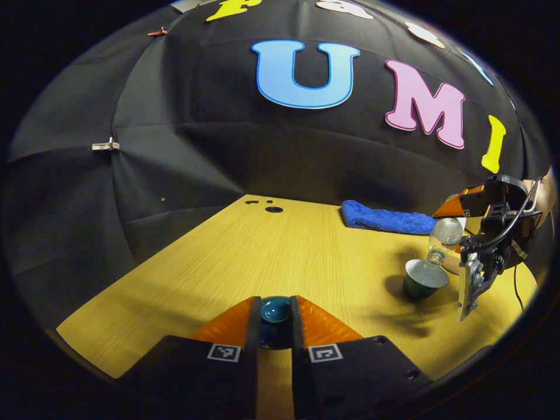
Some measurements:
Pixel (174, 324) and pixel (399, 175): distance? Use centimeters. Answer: 68.8 cm
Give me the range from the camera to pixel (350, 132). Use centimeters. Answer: 49.0 cm
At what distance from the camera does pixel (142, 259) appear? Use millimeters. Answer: 523 mm
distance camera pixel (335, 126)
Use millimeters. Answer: 491 mm
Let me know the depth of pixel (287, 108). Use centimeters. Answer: 48.2 cm
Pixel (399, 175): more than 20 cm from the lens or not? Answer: Yes
